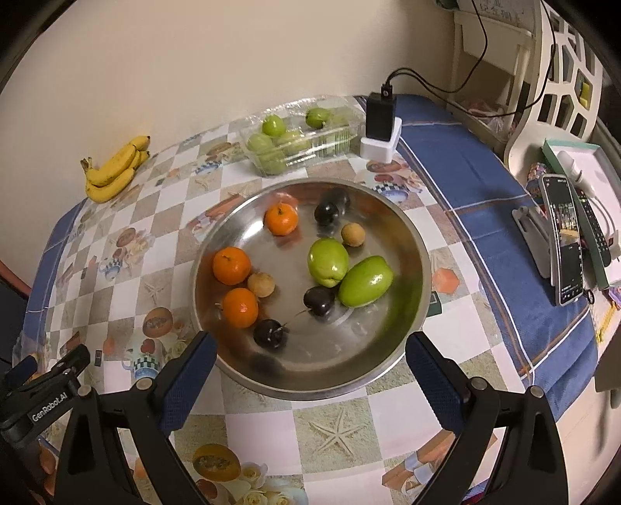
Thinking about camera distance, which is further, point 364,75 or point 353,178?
point 364,75

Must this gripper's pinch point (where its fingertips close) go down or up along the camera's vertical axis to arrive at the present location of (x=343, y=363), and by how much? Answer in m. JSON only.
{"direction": "down", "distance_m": 0.047}

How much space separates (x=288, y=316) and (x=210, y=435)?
0.146 meters

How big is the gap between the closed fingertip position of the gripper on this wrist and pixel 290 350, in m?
0.092

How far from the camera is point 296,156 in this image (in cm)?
30.8

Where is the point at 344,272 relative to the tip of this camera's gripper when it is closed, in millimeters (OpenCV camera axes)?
(30, -31, 80)

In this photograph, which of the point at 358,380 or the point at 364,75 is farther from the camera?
the point at 364,75

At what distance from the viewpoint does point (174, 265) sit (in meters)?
0.278

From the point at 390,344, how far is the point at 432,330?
50 millimetres

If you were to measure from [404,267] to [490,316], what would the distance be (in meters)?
0.110

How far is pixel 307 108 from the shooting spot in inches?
13.93

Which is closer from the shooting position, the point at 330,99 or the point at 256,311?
the point at 256,311

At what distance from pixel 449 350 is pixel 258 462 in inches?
7.92

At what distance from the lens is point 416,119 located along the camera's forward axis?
381 millimetres

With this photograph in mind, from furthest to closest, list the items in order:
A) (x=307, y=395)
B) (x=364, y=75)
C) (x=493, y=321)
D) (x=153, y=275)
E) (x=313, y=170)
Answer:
(x=364, y=75) → (x=313, y=170) → (x=153, y=275) → (x=493, y=321) → (x=307, y=395)

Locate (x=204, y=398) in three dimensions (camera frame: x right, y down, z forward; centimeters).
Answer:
(-10.3, 12.9, 19.3)

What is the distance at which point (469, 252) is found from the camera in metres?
0.229

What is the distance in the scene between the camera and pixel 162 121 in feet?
1.341

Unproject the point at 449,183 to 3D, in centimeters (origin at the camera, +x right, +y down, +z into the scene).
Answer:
(20.0, -11.9, 28.3)

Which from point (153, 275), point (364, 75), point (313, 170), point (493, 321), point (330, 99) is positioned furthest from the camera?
point (364, 75)

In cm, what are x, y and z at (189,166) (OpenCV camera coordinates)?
(-23.0, -19.3, 38.8)

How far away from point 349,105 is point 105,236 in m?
0.526

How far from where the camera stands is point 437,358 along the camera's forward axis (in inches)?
3.11

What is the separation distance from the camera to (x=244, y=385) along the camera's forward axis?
6.58 inches

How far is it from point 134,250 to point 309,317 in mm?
299

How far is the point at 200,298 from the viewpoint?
21.9cm

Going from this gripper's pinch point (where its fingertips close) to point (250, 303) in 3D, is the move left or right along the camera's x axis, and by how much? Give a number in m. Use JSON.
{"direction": "left", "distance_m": 0.054}
